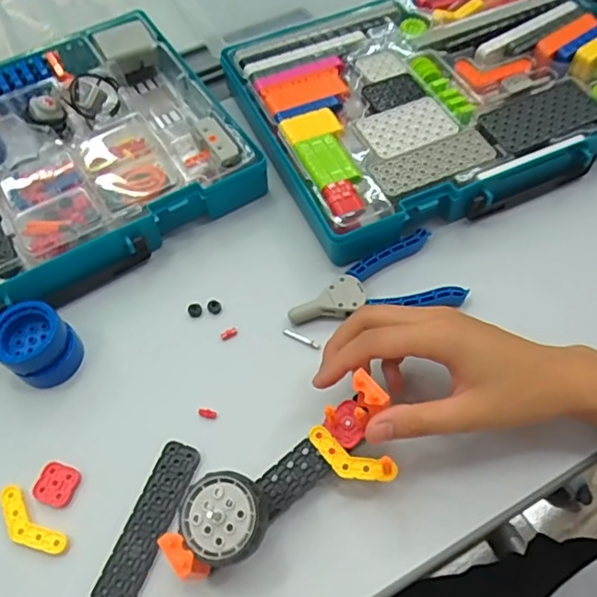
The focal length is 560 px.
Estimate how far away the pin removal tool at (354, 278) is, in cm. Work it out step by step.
Edge pixels: (288, 312), (468, 291)
True size across the view ≈ 14.0 cm
Apparent size = √((468 − 288)² + (312 − 291)²) = 181 px
Distance from the camera = focal length × true size / apparent size = 560 × 14.0 / 181 = 43.3 cm
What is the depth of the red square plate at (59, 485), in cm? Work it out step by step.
Edge pixels: (67, 464), (46, 505)
True size across the view ≈ 3.0 cm
Apparent size = √((67 − 46)² + (505 − 464)²) = 46 px
Distance from the camera = focal length × true size / apparent size = 560 × 3.0 / 46 = 36.5 cm
